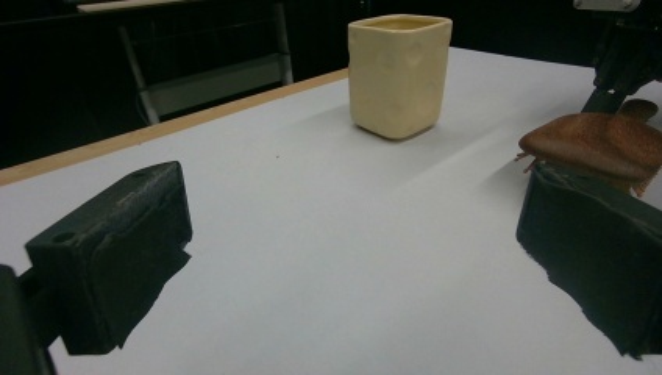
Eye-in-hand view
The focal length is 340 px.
deeper of pixel (x=333, y=350) and the cup at (x=400, y=74) - the cup at (x=400, y=74)
depth to pixel (x=550, y=72) - 52.1 centimeters
less depth (pixel (x=339, y=111) vs pixel (x=503, y=139)) - pixel (x=503, y=139)
pixel (x=21, y=88) distance from lens - 125.7 centimeters
depth of pixel (x=47, y=72) - 126.5 centimeters
estimated depth of pixel (x=69, y=336) - 6.1 centimeters
